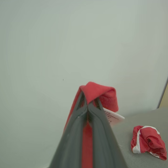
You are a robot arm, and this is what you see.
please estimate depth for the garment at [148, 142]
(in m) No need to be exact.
0.53
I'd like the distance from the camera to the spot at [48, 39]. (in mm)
515
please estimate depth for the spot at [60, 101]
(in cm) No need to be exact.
63
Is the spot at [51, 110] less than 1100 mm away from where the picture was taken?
yes
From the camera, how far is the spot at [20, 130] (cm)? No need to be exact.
53
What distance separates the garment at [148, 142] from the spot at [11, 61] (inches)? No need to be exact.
27
